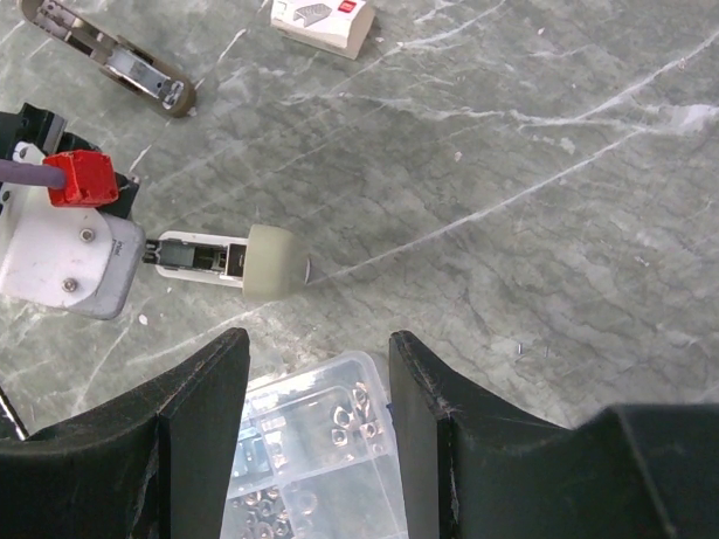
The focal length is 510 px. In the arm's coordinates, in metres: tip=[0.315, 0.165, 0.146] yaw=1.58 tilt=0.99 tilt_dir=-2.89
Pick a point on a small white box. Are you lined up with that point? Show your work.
Small white box: at (326, 23)
Going straight down, the gripper lands at: (416, 331)
Error right in the picture: about -0.043 m
Error up in the picture: about 0.169 m
Picture right, in the arm's axes = (cos(yaw), sin(yaw)) = (cos(1.58), sin(1.58)) = (-0.009, 1.000)
Picture up, in the arm's axes = (-sin(yaw), cos(yaw)) = (-1.000, -0.009)
Move = error right * picture right + error up * picture up = -0.043 * (-0.009, 1.000) + 0.169 * (-1.000, -0.009) = (-0.169, -0.045) m
Target = tip + move = (0.315, 0.165) + (-0.169, -0.045) = (0.146, 0.120) m
Distance to move = sqrt((-0.169)^2 + (-0.045)^2) = 0.175 m
Lined up (within 0.02 m)? 0.175 >= 0.02, so no
